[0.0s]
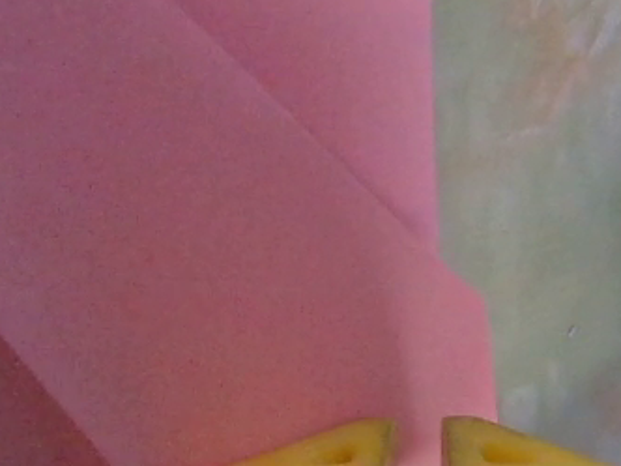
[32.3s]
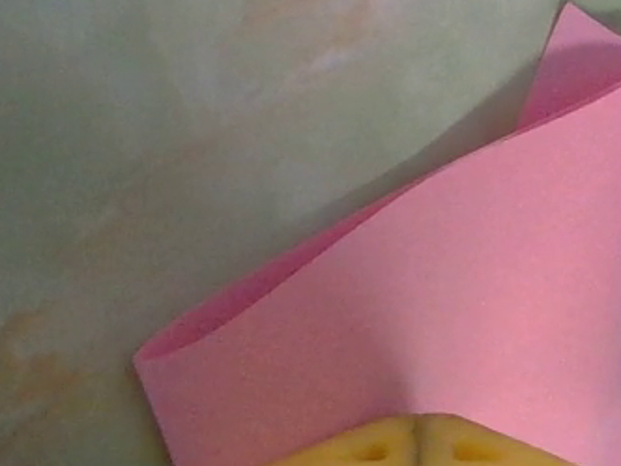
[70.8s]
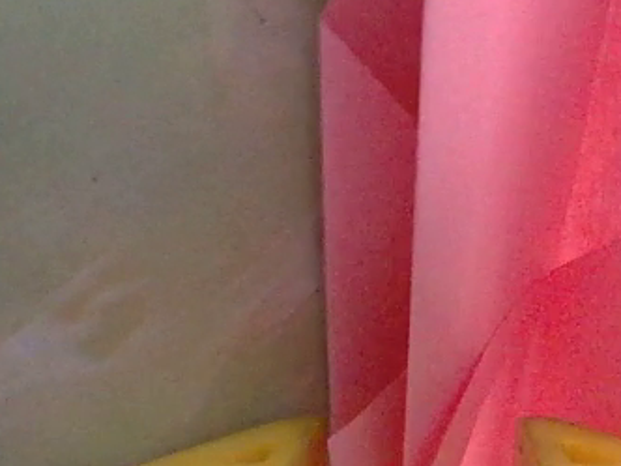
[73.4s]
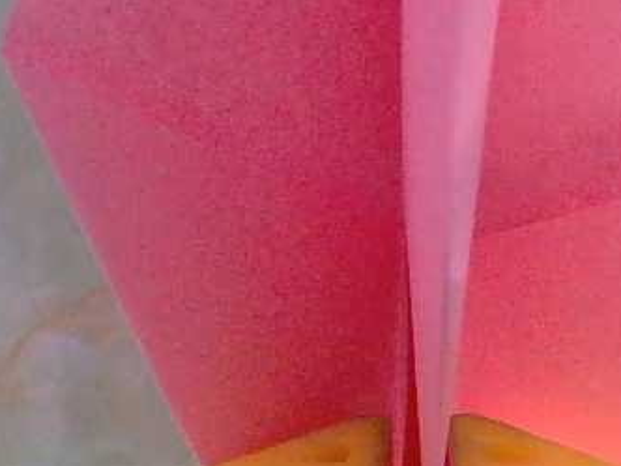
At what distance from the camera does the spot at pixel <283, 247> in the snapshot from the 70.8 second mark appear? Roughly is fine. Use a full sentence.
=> In camera coordinates, the spot at pixel <283, 247> in the snapshot from the 70.8 second mark has a depth of 87 mm.
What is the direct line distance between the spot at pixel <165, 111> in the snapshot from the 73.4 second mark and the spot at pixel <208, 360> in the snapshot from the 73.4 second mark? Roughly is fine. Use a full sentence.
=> distance from the spot at pixel <165, 111> in the snapshot from the 73.4 second mark to the spot at pixel <208, 360> in the snapshot from the 73.4 second mark is roughly 33 mm
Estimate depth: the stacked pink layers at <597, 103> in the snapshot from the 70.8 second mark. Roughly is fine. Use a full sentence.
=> The stacked pink layers at <597, 103> in the snapshot from the 70.8 second mark sits 91 mm from the camera.
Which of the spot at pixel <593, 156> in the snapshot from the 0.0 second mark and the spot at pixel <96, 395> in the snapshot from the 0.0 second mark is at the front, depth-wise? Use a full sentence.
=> In the comparison between the spot at pixel <593, 156> in the snapshot from the 0.0 second mark and the spot at pixel <96, 395> in the snapshot from the 0.0 second mark, the closer to the camera is the spot at pixel <96, 395> in the snapshot from the 0.0 second mark.
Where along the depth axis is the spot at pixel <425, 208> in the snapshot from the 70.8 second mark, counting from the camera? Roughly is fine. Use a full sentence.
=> The z-distance from the camera to the spot at pixel <425, 208> in the snapshot from the 70.8 second mark is 76 mm.
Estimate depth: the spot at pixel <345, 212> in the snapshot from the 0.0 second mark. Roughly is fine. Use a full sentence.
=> The spot at pixel <345, 212> in the snapshot from the 0.0 second mark has a depth from the camera of 100 mm.
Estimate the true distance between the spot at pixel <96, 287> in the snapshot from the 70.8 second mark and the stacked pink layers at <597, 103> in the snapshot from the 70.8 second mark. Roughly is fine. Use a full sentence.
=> The 3D distance between the spot at pixel <96, 287> in the snapshot from the 70.8 second mark and the stacked pink layers at <597, 103> in the snapshot from the 70.8 second mark comes to 64 mm.
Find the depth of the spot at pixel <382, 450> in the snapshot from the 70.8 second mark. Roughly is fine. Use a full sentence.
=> From where the picture was taken, the spot at pixel <382, 450> in the snapshot from the 70.8 second mark is about 100 mm away.
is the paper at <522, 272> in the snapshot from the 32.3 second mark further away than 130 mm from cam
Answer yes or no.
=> No
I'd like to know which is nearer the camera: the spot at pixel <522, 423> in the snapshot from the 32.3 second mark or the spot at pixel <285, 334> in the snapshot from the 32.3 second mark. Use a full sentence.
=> Checking the spot at pixel <522, 423> in the snapshot from the 32.3 second mark against the spot at pixel <285, 334> in the snapshot from the 32.3 second mark, the one with less depth is the spot at pixel <285, 334> in the snapshot from the 32.3 second mark.
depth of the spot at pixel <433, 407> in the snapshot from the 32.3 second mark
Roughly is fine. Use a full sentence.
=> The camera is separated from the spot at pixel <433, 407> in the snapshot from the 32.3 second mark by 95 mm.
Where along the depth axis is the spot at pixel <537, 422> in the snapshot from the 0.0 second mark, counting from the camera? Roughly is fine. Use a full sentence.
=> Judging by eye, the spot at pixel <537, 422> in the snapshot from the 0.0 second mark is 149 mm from the camera.
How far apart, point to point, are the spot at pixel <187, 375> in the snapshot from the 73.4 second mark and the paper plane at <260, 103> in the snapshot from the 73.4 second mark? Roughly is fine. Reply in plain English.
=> Straight-line distance, the spot at pixel <187, 375> in the snapshot from the 73.4 second mark to the paper plane at <260, 103> in the snapshot from the 73.4 second mark: 37 mm.
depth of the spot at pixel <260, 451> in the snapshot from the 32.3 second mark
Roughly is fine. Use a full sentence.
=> The camera sees the spot at pixel <260, 451> in the snapshot from the 32.3 second mark at a depth of 79 mm.
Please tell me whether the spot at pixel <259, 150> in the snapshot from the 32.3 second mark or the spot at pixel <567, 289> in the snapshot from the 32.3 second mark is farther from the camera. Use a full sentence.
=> Of the spot at pixel <259, 150> in the snapshot from the 32.3 second mark and the spot at pixel <567, 289> in the snapshot from the 32.3 second mark, the one sitting further away is the spot at pixel <567, 289> in the snapshot from the 32.3 second mark.
